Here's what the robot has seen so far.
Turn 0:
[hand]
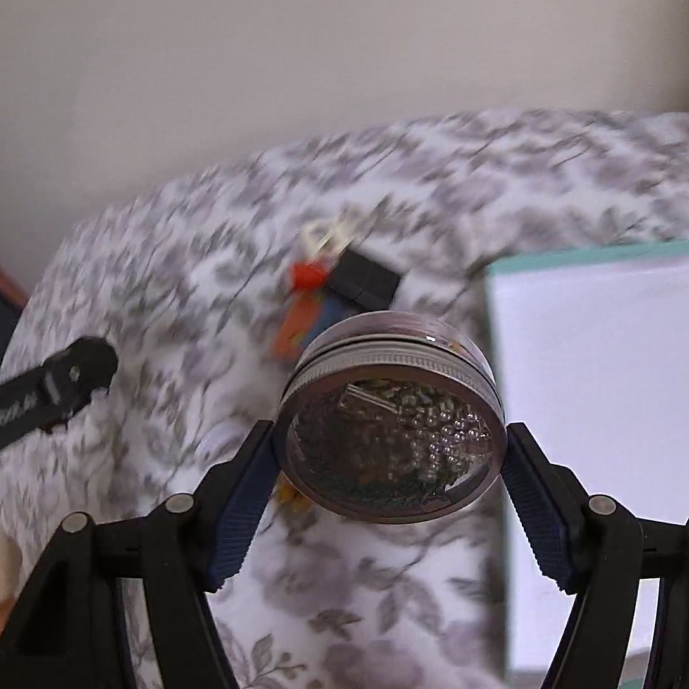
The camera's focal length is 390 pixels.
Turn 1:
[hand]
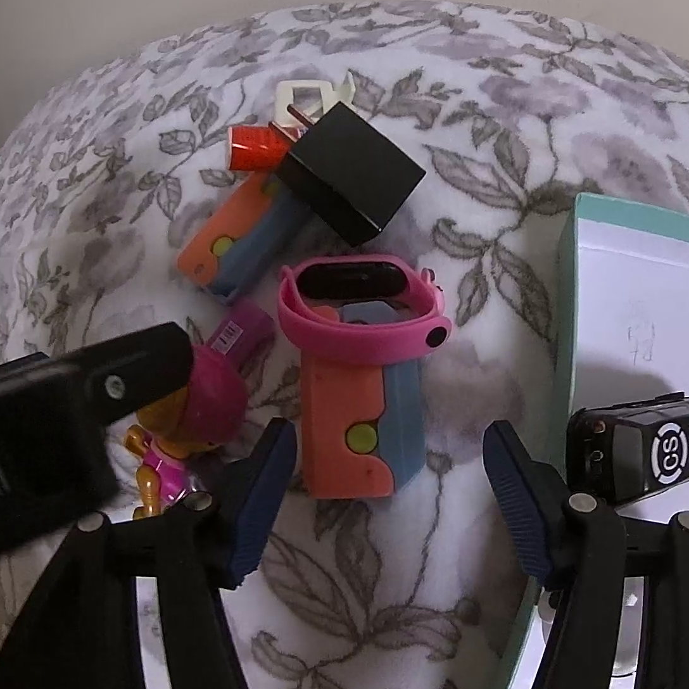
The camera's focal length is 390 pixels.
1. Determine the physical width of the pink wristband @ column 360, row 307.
5.6 cm.
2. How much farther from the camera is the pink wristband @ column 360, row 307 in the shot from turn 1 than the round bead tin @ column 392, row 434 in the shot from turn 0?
3.9 cm.
